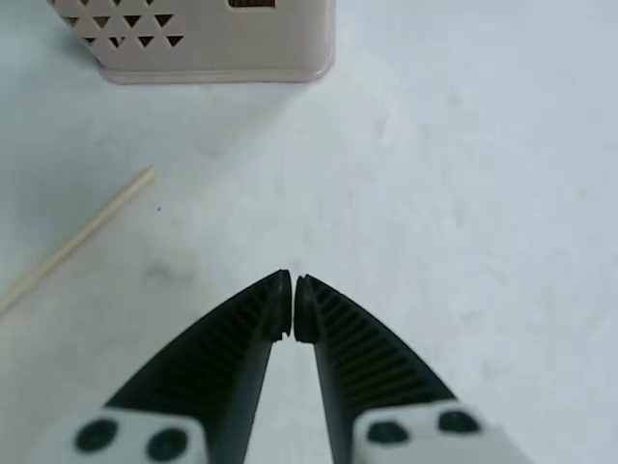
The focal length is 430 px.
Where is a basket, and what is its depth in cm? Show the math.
Pixel: (212, 43)
Edge pixels: (82, 42), (334, 42)
Span in the image = 334 − 82 = 252 px
Real span ≈ 13.6 cm
Depth = focal length × real span / span in the image = 430 × 13.6 / 252 = 23.2 cm
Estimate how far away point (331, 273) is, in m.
0.23
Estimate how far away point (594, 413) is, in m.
0.20
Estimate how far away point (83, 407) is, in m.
0.21
